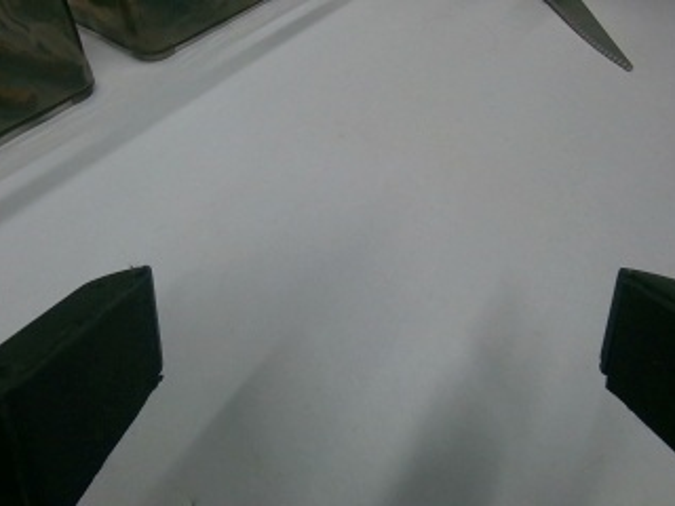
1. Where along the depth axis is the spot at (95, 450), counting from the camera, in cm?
6.8
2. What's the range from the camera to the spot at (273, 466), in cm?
10.9
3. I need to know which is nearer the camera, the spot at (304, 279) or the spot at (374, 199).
spot at (304, 279)
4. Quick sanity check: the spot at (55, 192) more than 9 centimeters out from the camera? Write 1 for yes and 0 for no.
1
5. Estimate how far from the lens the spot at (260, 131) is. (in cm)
17.9
